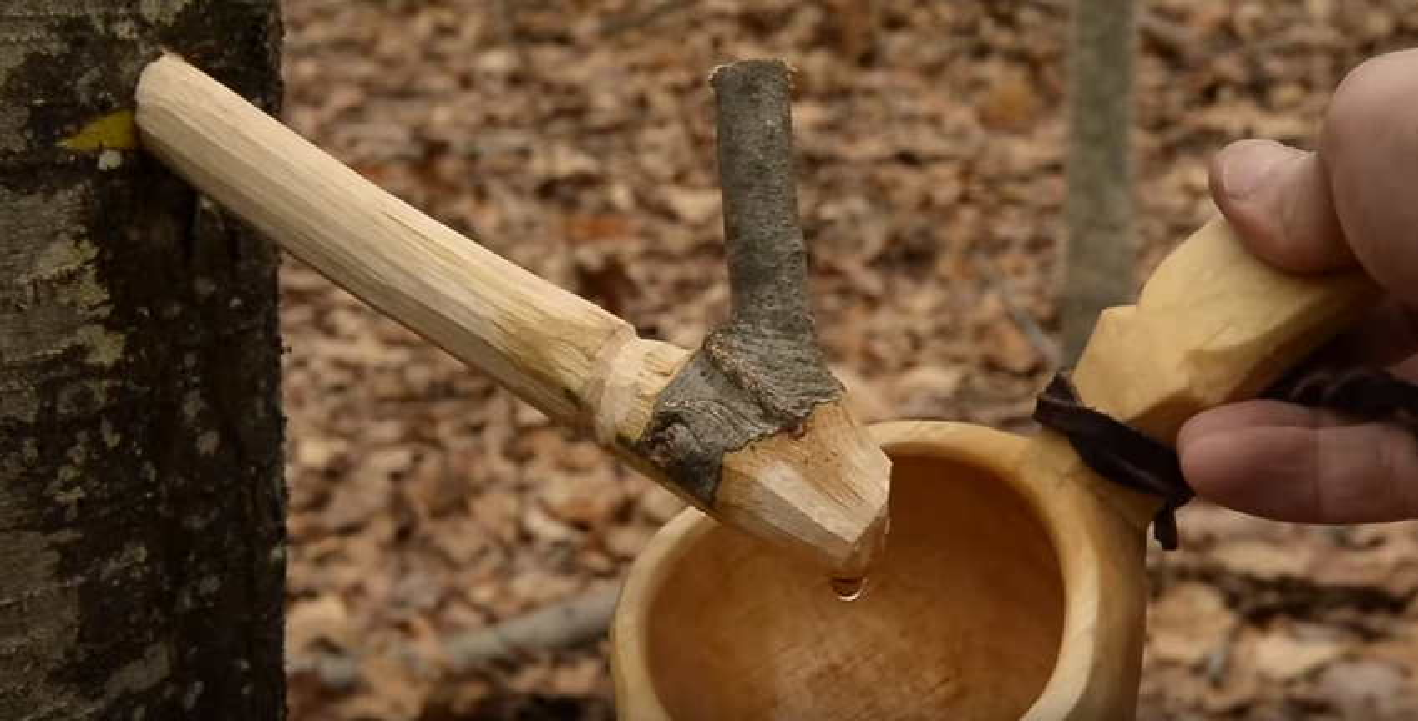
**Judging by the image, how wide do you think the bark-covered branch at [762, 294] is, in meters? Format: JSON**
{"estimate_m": 0.013}

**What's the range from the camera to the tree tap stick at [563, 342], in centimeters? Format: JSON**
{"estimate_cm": 42.9}

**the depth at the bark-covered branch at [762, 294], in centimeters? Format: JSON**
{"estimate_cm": 43.0}

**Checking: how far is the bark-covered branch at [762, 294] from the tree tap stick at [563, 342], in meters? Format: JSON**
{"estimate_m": 0.035}

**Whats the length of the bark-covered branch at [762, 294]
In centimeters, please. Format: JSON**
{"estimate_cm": 7.6}

